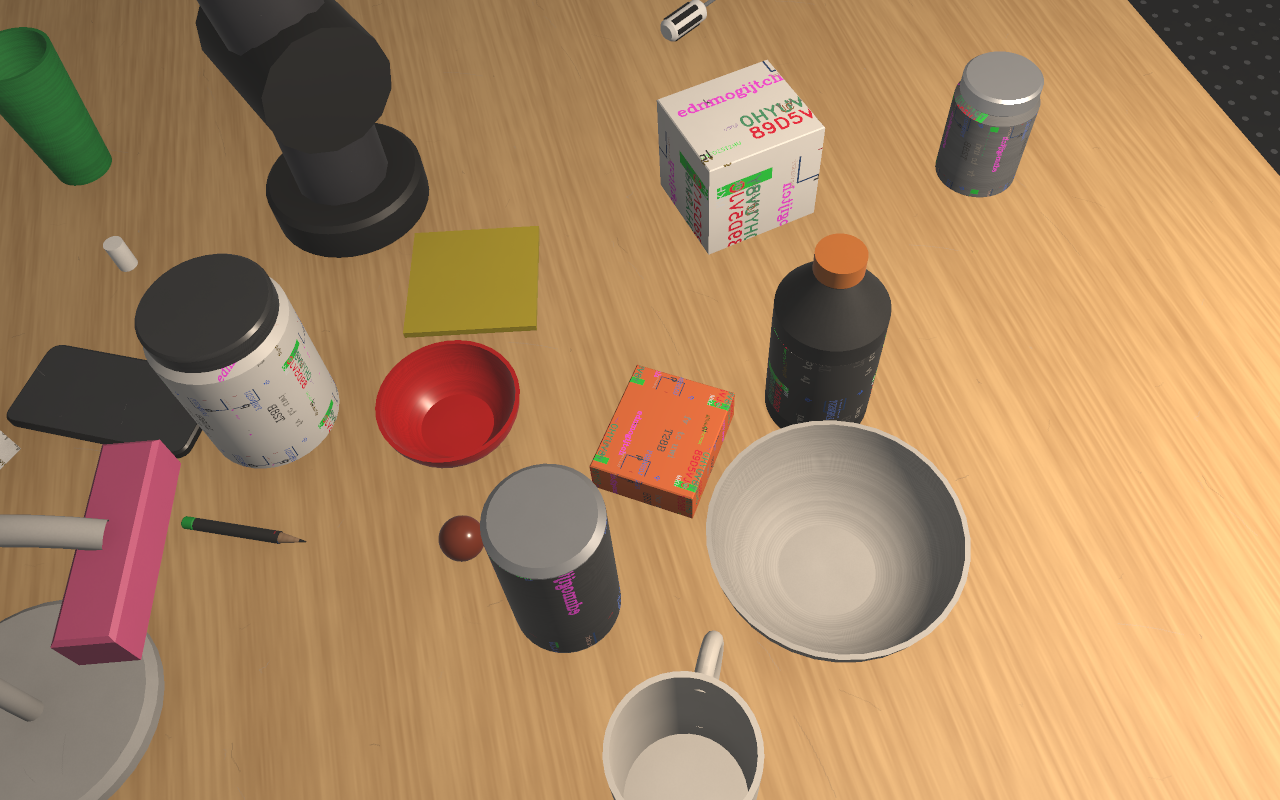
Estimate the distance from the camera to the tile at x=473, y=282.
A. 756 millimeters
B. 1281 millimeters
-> A
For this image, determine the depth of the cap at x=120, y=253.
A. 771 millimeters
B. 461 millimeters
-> A
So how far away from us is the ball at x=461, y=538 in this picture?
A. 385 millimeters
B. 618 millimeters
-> B
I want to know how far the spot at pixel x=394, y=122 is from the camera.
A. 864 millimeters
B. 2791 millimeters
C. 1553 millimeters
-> A
